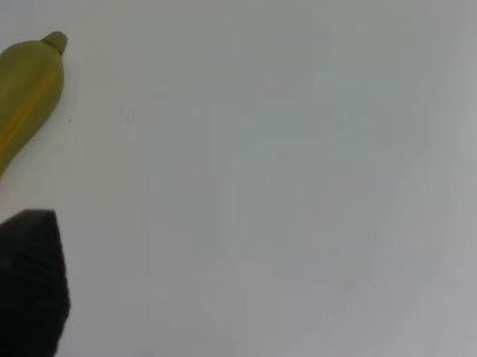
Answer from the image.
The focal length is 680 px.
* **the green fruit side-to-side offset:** 204 millimeters left
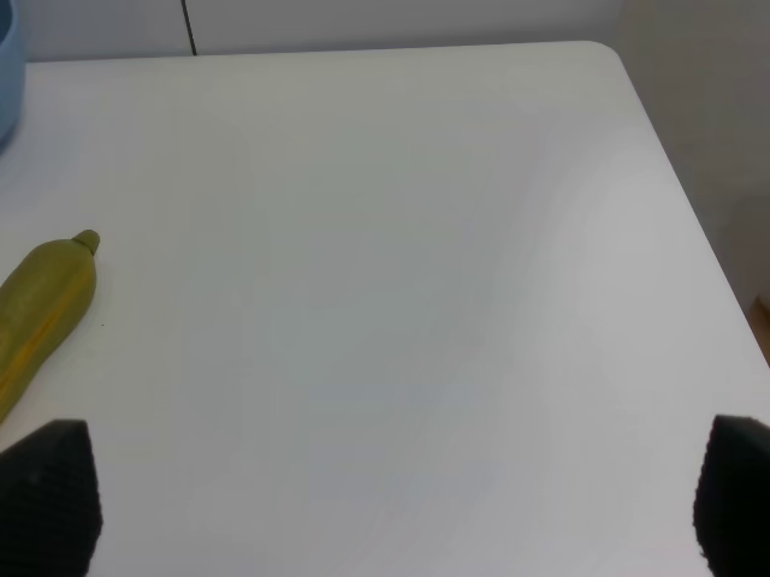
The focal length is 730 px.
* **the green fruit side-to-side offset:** 204 millimeters left
